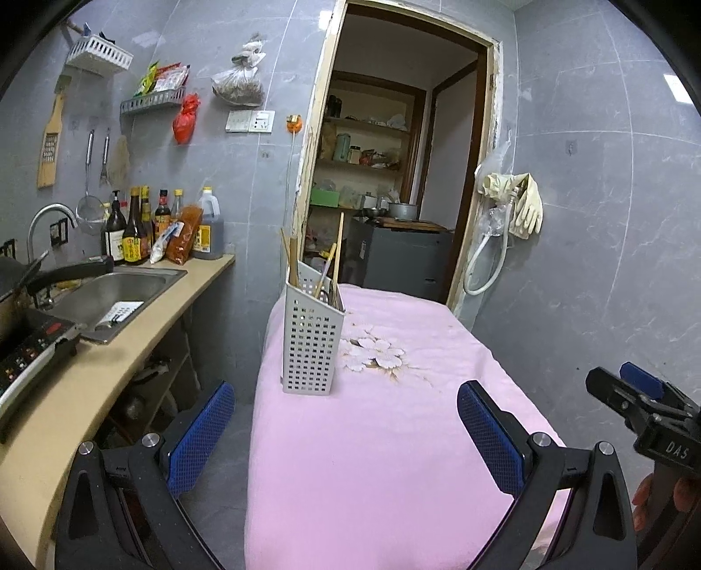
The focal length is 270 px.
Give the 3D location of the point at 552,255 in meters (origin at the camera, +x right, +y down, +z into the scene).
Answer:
(0.703, -0.171, 0.711)

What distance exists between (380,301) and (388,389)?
335mm

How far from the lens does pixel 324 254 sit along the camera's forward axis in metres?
2.180

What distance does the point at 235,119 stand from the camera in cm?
72.2

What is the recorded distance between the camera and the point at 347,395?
38.9 centimetres

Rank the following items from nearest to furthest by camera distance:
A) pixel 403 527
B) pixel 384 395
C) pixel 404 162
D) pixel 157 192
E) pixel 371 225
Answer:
pixel 403 527
pixel 384 395
pixel 157 192
pixel 371 225
pixel 404 162

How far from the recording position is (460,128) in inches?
51.64

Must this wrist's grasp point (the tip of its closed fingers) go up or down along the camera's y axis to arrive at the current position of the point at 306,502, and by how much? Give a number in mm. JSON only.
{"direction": "down", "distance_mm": 166}

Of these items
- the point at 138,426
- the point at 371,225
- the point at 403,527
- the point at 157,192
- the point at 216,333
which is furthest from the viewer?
the point at 371,225

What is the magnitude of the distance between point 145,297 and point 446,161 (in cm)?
182.8

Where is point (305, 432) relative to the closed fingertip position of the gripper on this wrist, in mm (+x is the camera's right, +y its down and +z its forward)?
(-51, 124, 182)

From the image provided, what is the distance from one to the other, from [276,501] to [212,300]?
0.934 metres

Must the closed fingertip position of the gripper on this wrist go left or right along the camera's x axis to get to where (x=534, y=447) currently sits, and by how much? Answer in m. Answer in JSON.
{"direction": "right", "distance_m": 0.059}

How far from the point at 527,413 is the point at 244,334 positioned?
1.027 m

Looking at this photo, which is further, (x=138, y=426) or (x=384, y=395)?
(x=138, y=426)

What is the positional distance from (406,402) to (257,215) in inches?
31.74

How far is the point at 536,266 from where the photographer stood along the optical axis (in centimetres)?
79.6

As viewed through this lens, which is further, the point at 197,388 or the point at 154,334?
the point at 197,388

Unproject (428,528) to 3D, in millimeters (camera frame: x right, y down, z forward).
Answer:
(85, 230, 199)

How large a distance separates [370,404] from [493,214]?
0.855 m

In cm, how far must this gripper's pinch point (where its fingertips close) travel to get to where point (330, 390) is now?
28.0

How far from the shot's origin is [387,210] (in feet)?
5.435

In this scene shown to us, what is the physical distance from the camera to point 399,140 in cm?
200.2

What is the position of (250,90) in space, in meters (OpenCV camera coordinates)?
(-0.313, -0.706, 0.630)

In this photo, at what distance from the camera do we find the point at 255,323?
41.80 inches

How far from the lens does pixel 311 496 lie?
0.228 meters

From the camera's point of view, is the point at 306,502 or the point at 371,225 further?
the point at 371,225
